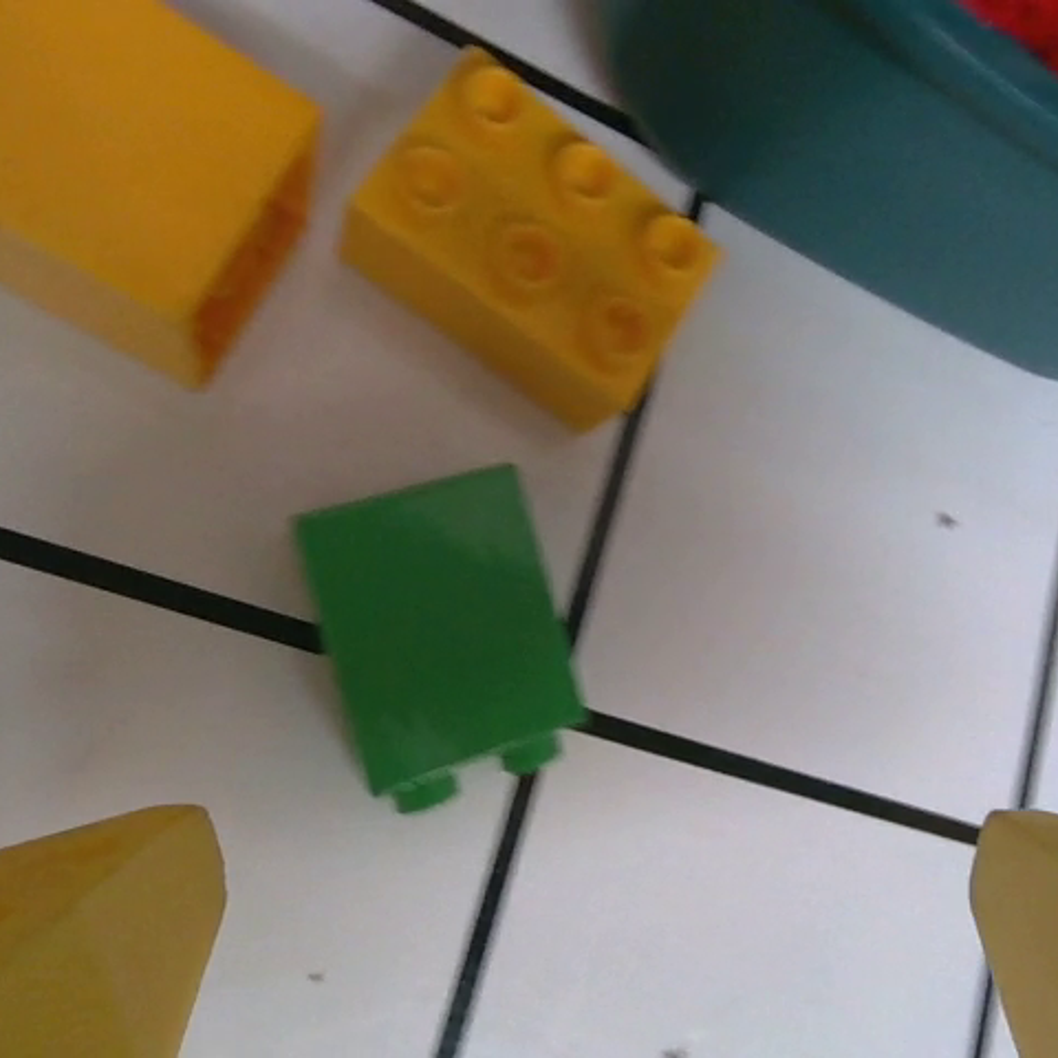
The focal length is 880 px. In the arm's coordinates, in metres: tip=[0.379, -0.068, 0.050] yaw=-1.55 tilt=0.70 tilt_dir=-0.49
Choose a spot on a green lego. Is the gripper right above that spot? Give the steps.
Green lego: at (439, 627)
Spot straight below the gripper: (490, 793)
Offset right in the image ≈ -0.012 m
Offset up in the image ≈ 0.025 m
Image right, in the arm's axes = (cos(yaw), sin(yaw)) = (cos(-1.55), sin(-1.55)) = (0.021, -1.000)
Image up, in the arm's axes = (-sin(yaw), cos(yaw)) = (1.000, 0.021)
Move = offset right × image right + offset up × image up = -0.012 × (0.021, -1.000) + 0.025 × (1.000, 0.021) = (0.025, 0.013) m
Target = tip + move = (0.379, -0.068) + (0.025, 0.013) = (0.404, -0.055) m
Distance to move = √(0.025² + 0.013²) = 0.028 m
Lined up (within 0.02 m)? 0.028 ≥ 0.02, so no
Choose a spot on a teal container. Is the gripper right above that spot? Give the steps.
Teal container: at (880, 133)
Spot straight below the gripper: (490, 793)
Offset right in the image ≈ 0.039 m
Offset up in the image ≈ 0.089 m
Image right, in the arm's axes = (cos(yaw), sin(yaw)) = (cos(-1.55), sin(-1.55)) = (0.021, -1.000)
Image up, in the arm's axes = (-sin(yaw), cos(yaw)) = (1.000, 0.021)
Move = offset right × image right + offset up × image up = 0.039 × (0.021, -1.000) + 0.089 × (1.000, 0.021) = (0.090, -0.037) m
Target = tip + move = (0.379, -0.068) + (0.090, -0.037) = (0.469, -0.105) m
Distance to move = √(0.090² + (-0.037)²) = 0.097 m
Lined up (within 0.02 m)? 0.097 ≥ 0.02, so no
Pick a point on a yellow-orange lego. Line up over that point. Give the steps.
Yellow-orange lego: at (497, 221)
Spot straight below the gripper: (490, 793)
Offset right in the image ≈ -0.006 m
Offset up in the image ≈ 0.081 m
Image right, in the arm's axes = (cos(yaw), sin(yaw)) = (cos(-1.55), sin(-1.55)) = (0.021, -1.000)
Image up, in the arm's axes = (-sin(yaw), cos(yaw)) = (1.000, 0.021)
Move = offset right × image right + offset up × image up = -0.006 × (0.021, -1.000) + 0.081 × (1.000, 0.021) = (0.081, 0.008) m
Target = tip + move = (0.379, -0.068) + (0.081, 0.008) = (0.460, -0.060) m
Distance to move = √(0.081² + 0.008²) = 0.081 m
Lined up before moving (within 0.02 m)? 0.081 ≥ 0.02, so no
